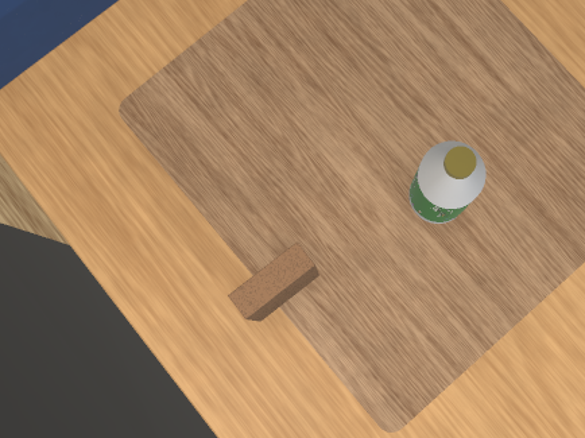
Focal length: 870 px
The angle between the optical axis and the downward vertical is 8 degrees.
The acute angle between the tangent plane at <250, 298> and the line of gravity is 90 degrees.
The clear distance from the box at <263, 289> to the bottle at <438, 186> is 13.4 centimetres.
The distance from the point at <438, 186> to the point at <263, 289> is 20.0 centimetres.
